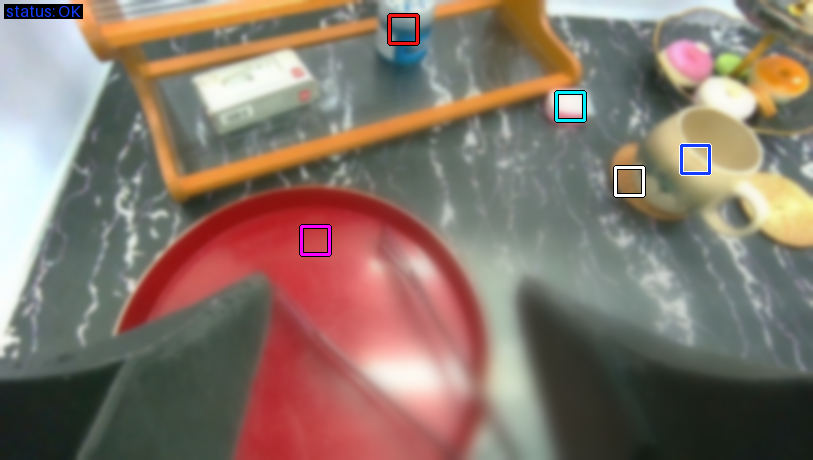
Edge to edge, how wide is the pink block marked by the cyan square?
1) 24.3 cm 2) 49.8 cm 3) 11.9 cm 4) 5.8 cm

4

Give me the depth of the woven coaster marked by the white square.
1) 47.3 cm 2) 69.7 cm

1

